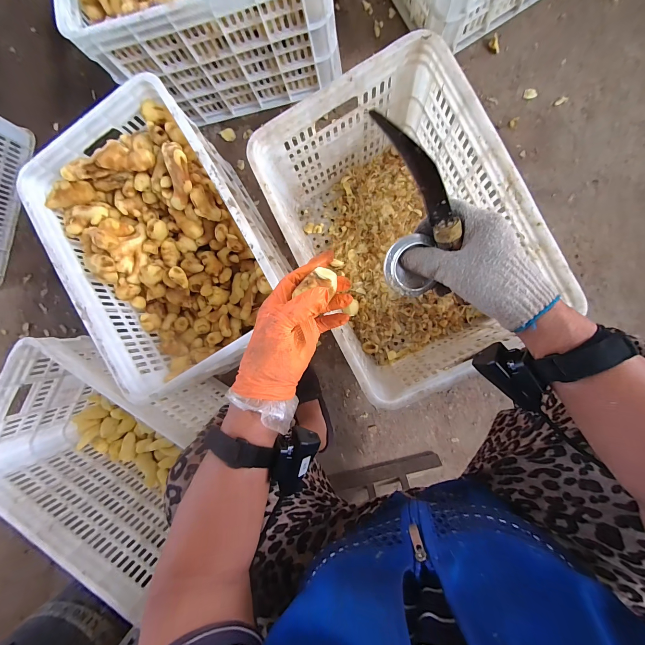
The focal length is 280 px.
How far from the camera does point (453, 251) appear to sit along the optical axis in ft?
0.86

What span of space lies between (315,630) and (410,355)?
573mm

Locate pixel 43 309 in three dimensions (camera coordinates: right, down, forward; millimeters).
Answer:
(-878, -40, 882)

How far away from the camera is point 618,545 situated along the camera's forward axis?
280 millimetres

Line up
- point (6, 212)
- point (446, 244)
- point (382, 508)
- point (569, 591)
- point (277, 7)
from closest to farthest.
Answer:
point (569, 591)
point (446, 244)
point (382, 508)
point (277, 7)
point (6, 212)

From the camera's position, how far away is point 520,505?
0.35m

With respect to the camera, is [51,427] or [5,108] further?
[5,108]

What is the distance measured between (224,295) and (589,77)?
1.00 m

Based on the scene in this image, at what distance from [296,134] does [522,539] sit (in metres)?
0.62

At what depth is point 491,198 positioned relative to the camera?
1.586 ft

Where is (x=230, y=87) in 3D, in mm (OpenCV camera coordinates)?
(-231, -588, 702)

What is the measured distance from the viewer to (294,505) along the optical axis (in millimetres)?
371

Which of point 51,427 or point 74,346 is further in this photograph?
point 51,427

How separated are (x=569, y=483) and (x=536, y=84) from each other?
0.87 metres

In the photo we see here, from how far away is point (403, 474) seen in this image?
2.323 feet

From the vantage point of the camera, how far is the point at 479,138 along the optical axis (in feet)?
1.45

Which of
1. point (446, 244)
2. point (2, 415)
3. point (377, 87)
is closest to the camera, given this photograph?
point (446, 244)

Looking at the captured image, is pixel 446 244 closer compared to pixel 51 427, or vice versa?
pixel 446 244

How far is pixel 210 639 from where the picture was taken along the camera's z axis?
207 mm

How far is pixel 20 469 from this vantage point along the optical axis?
65.3cm

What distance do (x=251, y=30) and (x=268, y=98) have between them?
0.556 ft

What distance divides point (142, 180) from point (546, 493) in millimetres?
823

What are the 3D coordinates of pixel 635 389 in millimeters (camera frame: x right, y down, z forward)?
(243, 52, 218)
